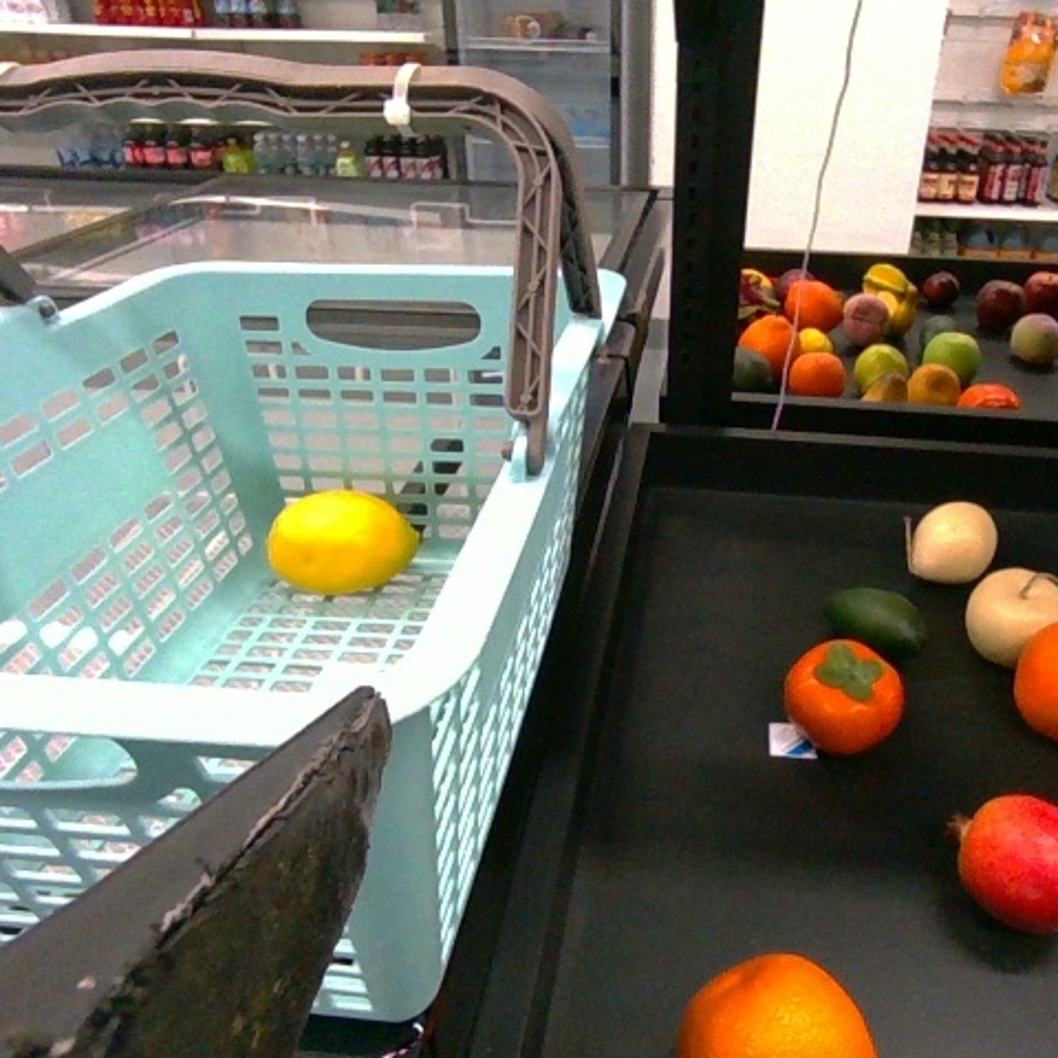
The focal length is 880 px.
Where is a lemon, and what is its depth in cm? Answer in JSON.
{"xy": [344, 541], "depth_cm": 50.9}
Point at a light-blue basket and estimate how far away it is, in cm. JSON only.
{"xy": [87, 730], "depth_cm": 18.6}
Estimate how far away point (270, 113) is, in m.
0.290
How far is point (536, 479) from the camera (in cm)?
28.4
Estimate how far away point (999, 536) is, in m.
0.937
